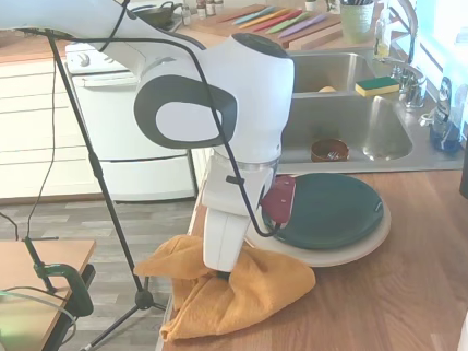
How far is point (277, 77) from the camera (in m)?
0.45
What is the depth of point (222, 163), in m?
0.50
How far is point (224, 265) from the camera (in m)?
0.50
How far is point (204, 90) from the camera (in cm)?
43.6
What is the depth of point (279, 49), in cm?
45.8
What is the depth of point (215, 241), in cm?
48.6
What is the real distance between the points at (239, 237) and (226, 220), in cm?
2.5
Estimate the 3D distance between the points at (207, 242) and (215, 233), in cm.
1.5
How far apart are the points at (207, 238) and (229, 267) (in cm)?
4.4
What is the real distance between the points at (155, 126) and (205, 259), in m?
0.17
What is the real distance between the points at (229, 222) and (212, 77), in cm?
16.2
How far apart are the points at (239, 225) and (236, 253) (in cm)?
3.4
